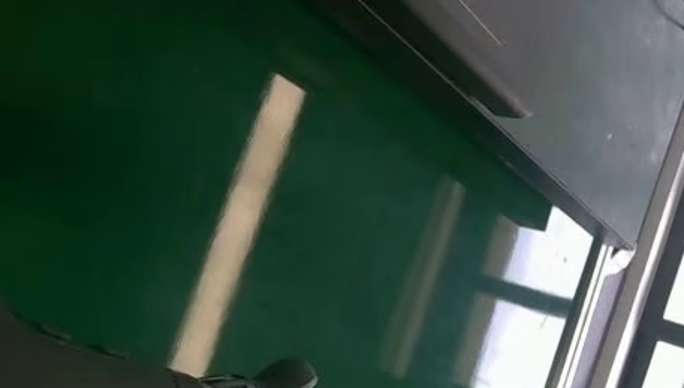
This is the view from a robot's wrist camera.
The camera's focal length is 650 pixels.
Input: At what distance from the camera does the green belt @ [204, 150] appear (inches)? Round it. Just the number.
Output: 14
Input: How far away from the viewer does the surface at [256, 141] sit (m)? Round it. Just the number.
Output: 0.37
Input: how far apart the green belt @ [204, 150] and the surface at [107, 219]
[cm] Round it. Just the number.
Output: 6
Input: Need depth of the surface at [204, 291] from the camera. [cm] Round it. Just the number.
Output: 36
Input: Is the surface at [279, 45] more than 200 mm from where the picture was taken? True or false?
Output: True.
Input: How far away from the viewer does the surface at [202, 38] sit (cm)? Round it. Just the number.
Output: 33
